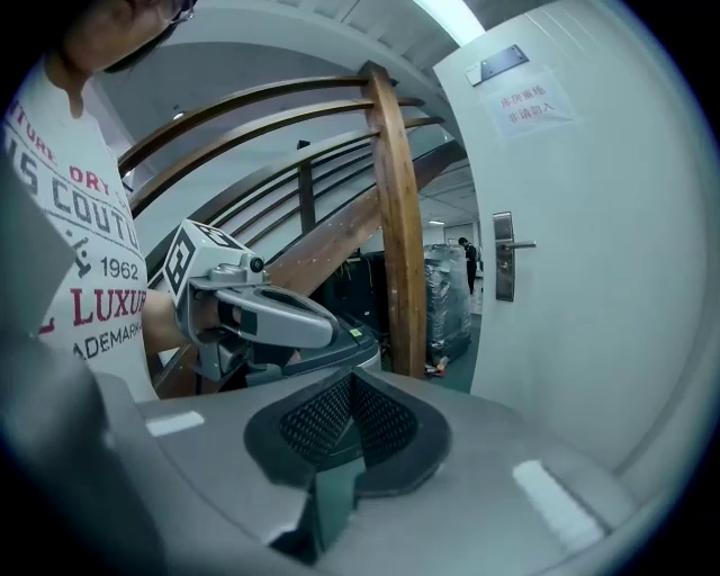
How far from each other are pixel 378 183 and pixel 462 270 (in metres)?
1.038

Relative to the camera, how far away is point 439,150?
1.248 metres

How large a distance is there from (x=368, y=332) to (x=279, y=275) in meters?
0.450

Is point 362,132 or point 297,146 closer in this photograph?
point 362,132

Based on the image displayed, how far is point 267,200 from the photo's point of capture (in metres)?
1.724

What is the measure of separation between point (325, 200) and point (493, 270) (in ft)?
6.674

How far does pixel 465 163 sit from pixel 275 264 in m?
2.885

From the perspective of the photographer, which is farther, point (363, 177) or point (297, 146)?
point (363, 177)

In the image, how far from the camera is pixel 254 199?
1638 mm

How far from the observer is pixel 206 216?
39.3 cm

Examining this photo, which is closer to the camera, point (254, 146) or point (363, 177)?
point (254, 146)

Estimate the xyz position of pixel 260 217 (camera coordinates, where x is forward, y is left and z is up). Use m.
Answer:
(1.711, 1.122, 0.788)

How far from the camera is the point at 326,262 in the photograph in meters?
0.748

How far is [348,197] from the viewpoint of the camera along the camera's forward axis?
219.2 cm

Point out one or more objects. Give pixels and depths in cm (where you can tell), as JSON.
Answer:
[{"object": "door", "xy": [584, 281]}, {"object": "lock plate", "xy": [502, 257], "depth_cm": 53.7}]

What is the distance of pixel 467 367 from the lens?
4.261ft

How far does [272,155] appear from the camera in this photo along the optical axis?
5.612 ft

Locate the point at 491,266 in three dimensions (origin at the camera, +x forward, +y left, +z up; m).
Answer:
(0.586, -0.536, 0.083)
